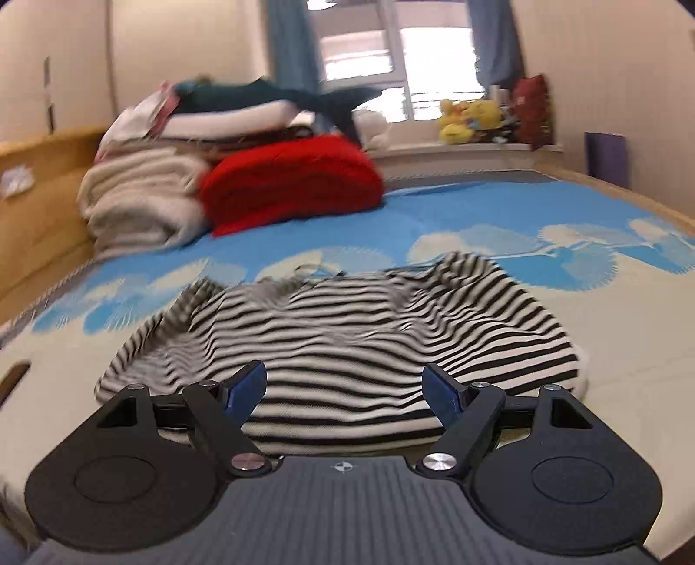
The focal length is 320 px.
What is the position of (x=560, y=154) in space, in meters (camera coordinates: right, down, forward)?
(1.090, -0.699, 1.272)

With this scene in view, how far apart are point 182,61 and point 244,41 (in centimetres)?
35.3

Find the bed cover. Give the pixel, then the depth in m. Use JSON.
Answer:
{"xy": [500, 209], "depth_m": 0.826}

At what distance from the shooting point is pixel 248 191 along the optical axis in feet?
3.14

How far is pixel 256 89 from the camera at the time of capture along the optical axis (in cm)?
102.2

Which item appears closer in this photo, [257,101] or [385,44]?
[257,101]

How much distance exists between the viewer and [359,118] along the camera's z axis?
1.39m

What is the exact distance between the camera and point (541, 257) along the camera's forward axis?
1.721 ft

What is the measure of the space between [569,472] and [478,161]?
158.3 centimetres

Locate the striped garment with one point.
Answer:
(343, 330)

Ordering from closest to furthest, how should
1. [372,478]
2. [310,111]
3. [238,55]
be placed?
[372,478] < [310,111] < [238,55]

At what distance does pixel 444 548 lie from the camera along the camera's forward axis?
1.41 inches

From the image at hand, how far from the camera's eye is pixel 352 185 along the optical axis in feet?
3.11

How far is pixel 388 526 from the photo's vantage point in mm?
41

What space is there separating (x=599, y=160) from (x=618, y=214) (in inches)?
23.76

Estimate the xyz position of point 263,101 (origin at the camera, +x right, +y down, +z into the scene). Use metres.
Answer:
(-0.305, -0.704, 1.022)

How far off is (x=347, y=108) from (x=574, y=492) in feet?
3.95

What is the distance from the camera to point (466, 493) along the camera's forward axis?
4.8 centimetres

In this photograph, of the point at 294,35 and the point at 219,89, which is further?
the point at 294,35
